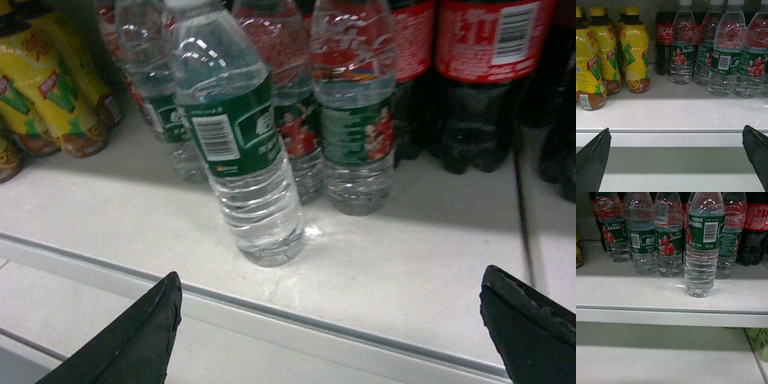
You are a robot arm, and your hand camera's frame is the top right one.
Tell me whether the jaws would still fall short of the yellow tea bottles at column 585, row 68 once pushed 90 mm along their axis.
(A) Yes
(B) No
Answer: A
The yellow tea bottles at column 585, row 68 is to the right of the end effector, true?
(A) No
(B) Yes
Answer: A
